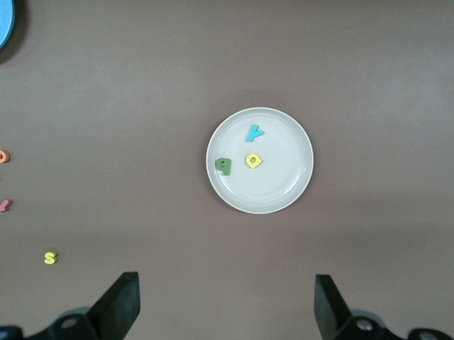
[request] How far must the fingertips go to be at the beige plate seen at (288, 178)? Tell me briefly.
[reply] The distance separating the beige plate seen at (288, 178) from the fingertips is 423mm.
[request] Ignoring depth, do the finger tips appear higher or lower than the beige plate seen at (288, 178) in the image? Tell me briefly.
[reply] The finger tips are lower in the image.
